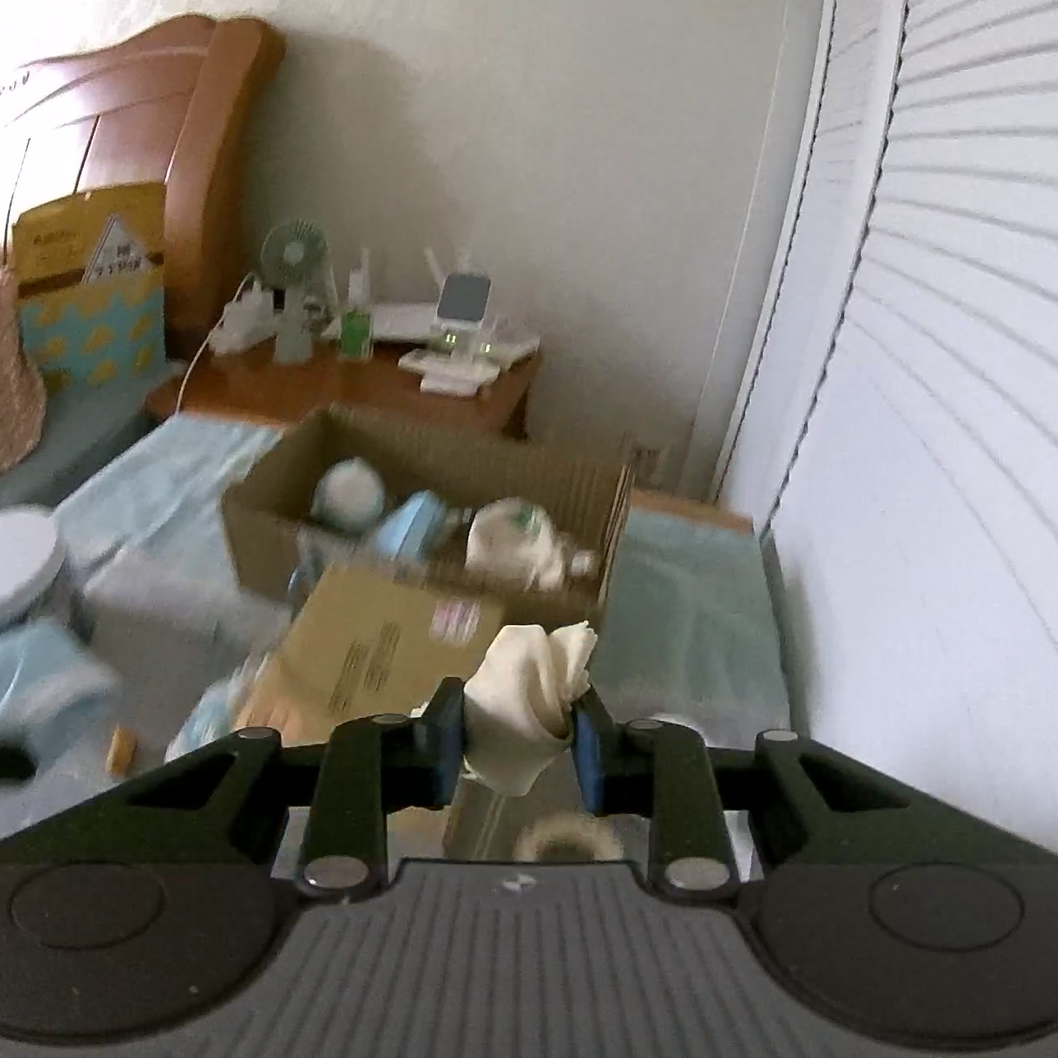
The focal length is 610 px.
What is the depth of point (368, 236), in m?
0.90
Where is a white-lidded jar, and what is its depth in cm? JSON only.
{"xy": [3, 573], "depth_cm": 24.6}
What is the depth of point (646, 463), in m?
1.06
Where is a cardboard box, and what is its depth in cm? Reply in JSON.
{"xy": [89, 259], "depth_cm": 63.9}
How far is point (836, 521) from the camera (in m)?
0.37
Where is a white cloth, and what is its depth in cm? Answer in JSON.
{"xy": [528, 681], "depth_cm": 12.5}
